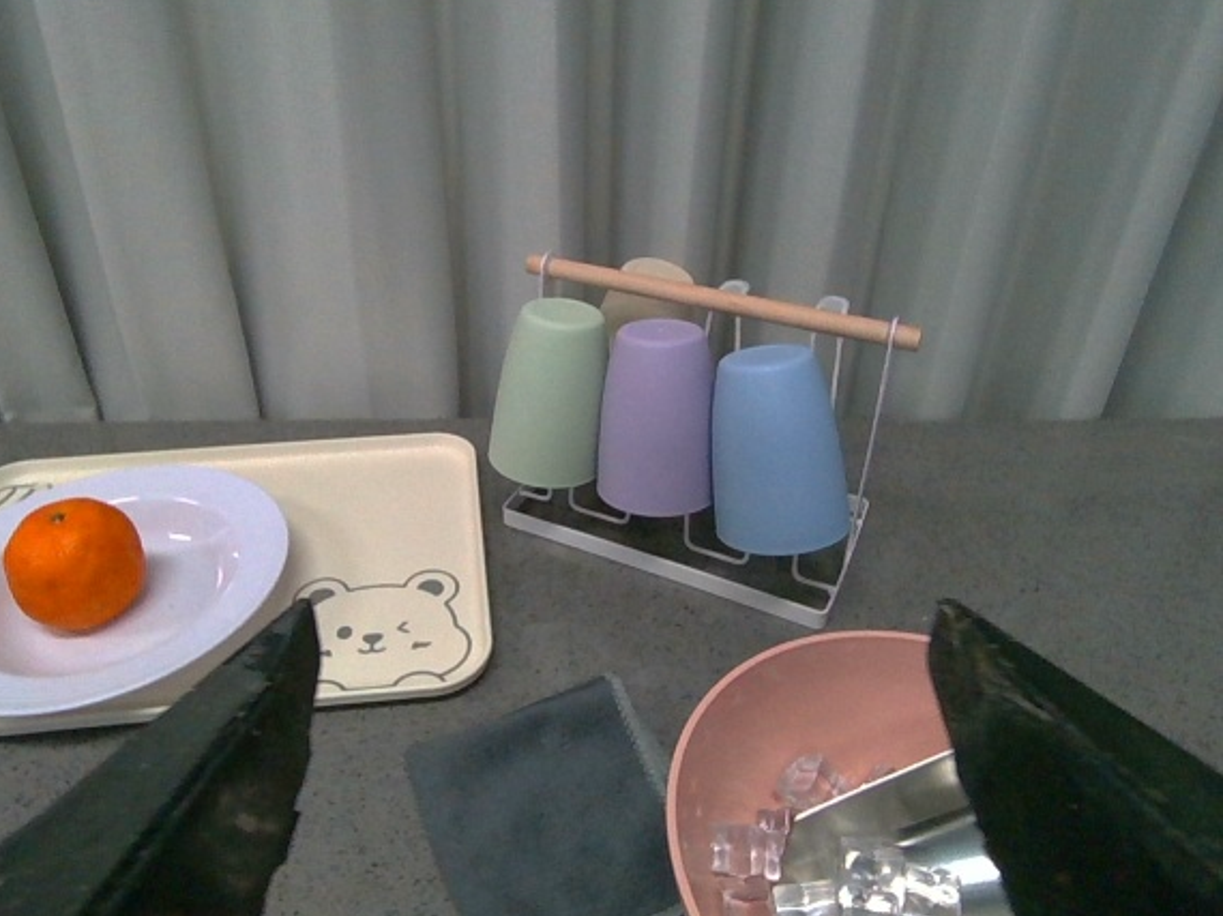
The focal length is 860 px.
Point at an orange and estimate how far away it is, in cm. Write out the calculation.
Location: (76, 556)
Edge pixels: (54, 502), (95, 626)
Size in the image = √((95 - 54)² + (626 - 502)²) = 131 px
Physical size ≈ 7.8 cm
Distance = focal length × physical size / size in the image = 860 × 7.8 / 131 = 51.2 cm
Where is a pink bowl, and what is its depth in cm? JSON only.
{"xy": [844, 696], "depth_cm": 38.7}
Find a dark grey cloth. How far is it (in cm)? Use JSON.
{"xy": [543, 799], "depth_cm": 41.2}
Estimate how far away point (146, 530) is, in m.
0.600
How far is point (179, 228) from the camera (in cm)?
65.1
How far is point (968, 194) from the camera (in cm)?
66.6
